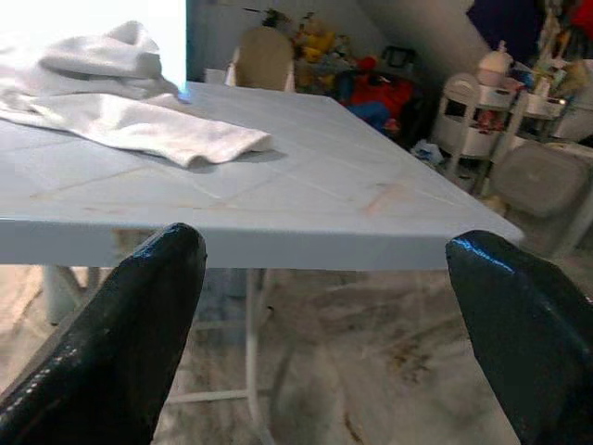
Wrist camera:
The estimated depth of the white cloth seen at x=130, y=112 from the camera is 460 millimetres.
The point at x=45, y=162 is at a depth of 383 millimetres.
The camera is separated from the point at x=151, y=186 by 364 millimetres.
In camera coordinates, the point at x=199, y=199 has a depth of 353 millimetres.
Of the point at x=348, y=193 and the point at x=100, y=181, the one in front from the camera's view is the point at x=100, y=181.
